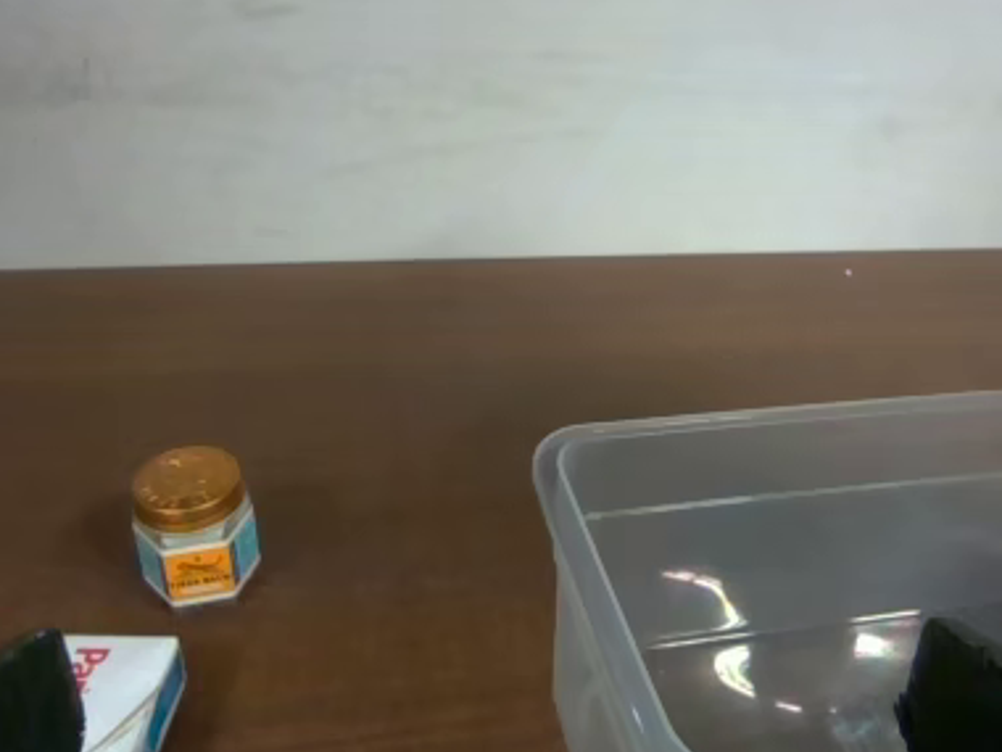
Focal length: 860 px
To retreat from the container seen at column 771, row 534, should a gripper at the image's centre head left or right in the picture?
left
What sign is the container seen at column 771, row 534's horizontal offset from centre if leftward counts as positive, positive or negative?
negative
